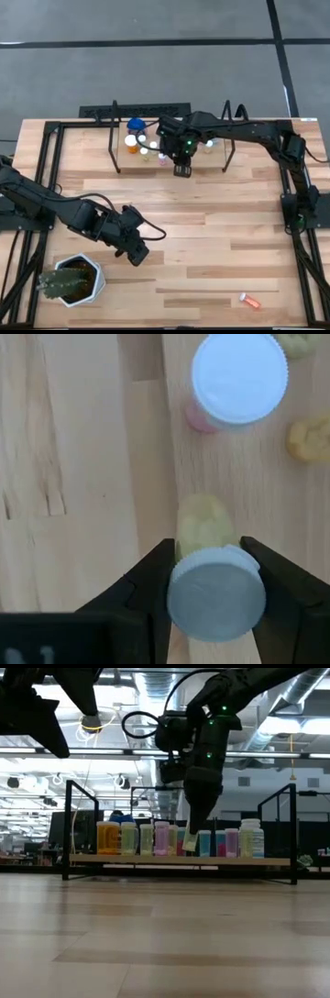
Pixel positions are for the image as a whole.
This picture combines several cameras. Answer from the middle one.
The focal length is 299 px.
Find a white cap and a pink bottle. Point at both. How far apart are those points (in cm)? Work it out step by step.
White cap: pixel (216, 596), depth ≈ 7.8 cm
Pink bottle: pixel (239, 380), depth ≈ 7.9 cm
Offset in the image plane ≈ 5.8 cm
Depth offset = 7.9 - 7.8 = 0.1 cm
Total distance = √(offset in the image plane² + depth offset²) = √(5.8² + 0.1²) = 5.8 cm
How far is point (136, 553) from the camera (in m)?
0.196
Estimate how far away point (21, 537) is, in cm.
19.2
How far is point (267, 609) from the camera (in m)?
0.080
